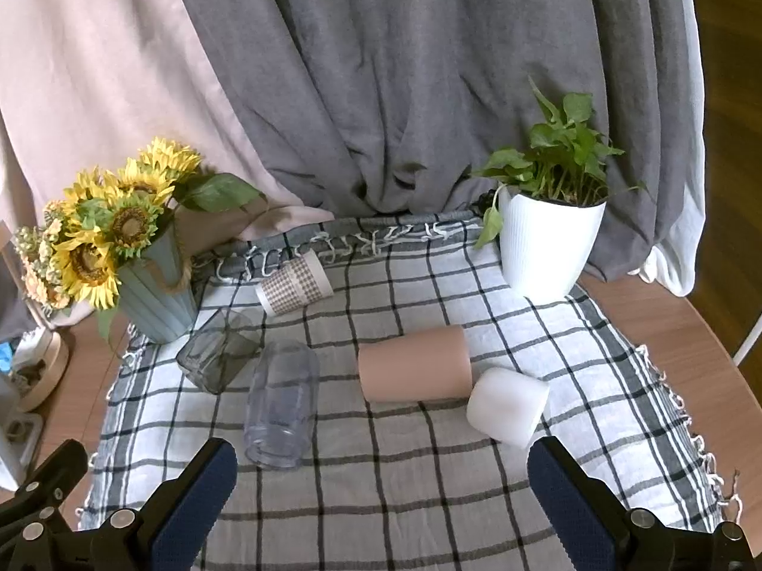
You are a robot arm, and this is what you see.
Query: A pointer held at the houndstooth paper cup at (x=301, y=283) should indicate the white cup at (x=507, y=401). Which way in the image does it aim horizontally, right or left?
Result: right
Query: With +z pointing forward from the camera, does the white cup at (x=507, y=401) have the lesser z coordinate compared with the houndstooth paper cup at (x=301, y=283)?
Result: yes
Query: If the robot must leave behind whichever item appears nearer the top of the photo, which of the houndstooth paper cup at (x=301, y=283) or the white cup at (x=507, y=401) does it take?
Result: the white cup
Query: From which side of the photo should a sideways-moving cover start so that the white cup at (x=507, y=401) stays visible longer than the houndstooth paper cup at (x=301, y=283), left or right?
Result: left
Query: By the rule that equal-sized things look smaller with distance, which of two equal-sized objects at these positions would seem largest, the houndstooth paper cup at (x=301, y=283) or the white cup at (x=507, y=401)?
Result: the white cup
